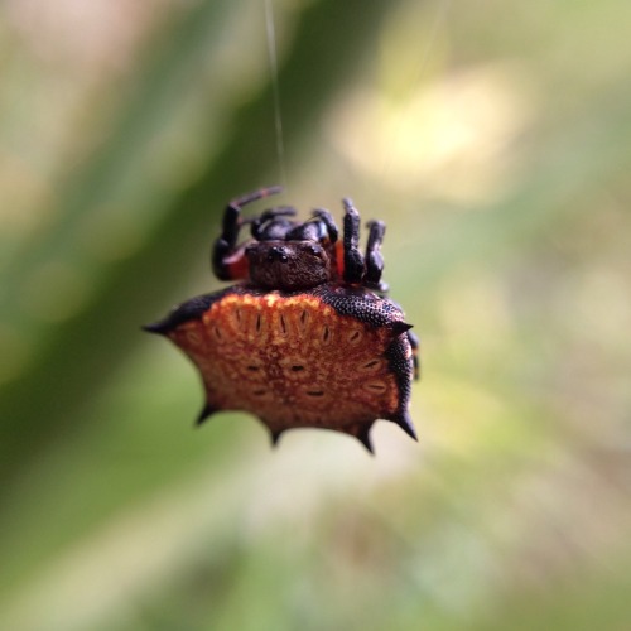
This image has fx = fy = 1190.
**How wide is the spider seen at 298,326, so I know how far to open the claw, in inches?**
My estimate is 0.4 in.

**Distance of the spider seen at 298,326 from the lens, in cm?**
That's 4.0 cm.

